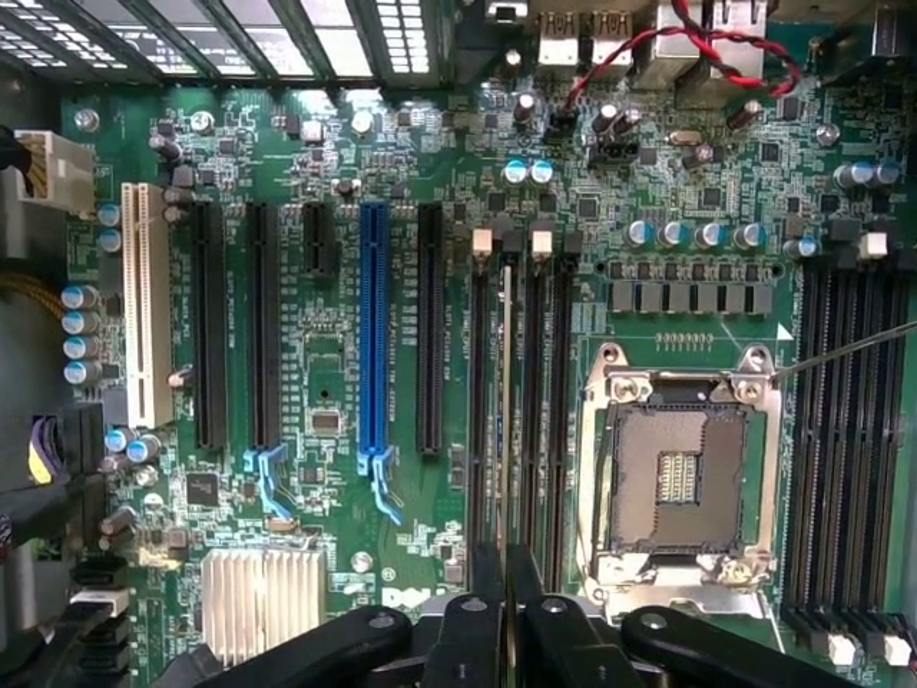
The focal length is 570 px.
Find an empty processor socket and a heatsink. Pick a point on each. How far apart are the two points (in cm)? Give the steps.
Empty processor socket: at (677, 475), depth ≈ 21.6 cm
Heatsink: at (261, 588), depth ≈ 21.2 cm
Difference in the image plane ≈ 16.4 cm
Depth difference = 21.6 − 21.2 = 0.4 cm
Total distance = √(difference in the image plane² + depth difference²) = √(16.4² + 0.4²) = 16.4 cm
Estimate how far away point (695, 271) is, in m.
0.21
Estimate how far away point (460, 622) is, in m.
0.10
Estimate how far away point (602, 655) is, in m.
0.08
